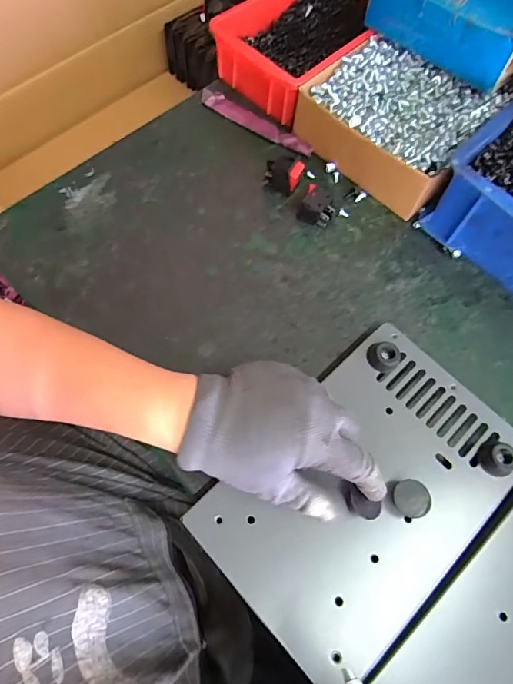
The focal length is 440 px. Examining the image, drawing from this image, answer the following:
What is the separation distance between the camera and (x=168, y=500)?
457 millimetres

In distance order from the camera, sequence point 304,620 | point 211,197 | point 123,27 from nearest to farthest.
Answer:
point 304,620 → point 211,197 → point 123,27

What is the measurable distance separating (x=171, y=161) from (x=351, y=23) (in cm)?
26.8

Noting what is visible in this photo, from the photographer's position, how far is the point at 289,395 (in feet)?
0.92

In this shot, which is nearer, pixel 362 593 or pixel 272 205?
pixel 362 593

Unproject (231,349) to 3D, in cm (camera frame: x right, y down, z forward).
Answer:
(-2.3, 0.6, 37.6)

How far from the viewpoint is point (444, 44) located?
420mm

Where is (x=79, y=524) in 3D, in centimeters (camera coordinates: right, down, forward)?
(-13.2, 13.6, 32.0)

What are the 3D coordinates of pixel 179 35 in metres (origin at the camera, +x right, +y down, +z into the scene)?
(-0.131, -0.517, 0.727)

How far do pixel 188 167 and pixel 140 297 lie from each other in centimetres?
15.8

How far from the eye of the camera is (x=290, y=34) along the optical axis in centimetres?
50.9

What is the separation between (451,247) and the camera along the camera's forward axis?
42.4 cm

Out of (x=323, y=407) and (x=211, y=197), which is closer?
(x=323, y=407)

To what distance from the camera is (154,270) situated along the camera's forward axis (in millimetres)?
400

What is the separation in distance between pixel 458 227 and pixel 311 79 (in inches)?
8.00

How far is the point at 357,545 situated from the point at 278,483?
83 millimetres

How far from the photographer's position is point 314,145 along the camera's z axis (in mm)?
462

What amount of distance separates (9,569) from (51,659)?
0.205ft

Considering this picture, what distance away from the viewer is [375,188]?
0.44 meters

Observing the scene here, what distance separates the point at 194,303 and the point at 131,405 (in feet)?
0.44

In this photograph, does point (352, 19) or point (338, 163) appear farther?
point (352, 19)

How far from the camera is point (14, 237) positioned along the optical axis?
0.40m

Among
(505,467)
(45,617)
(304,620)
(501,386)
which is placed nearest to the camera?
(45,617)
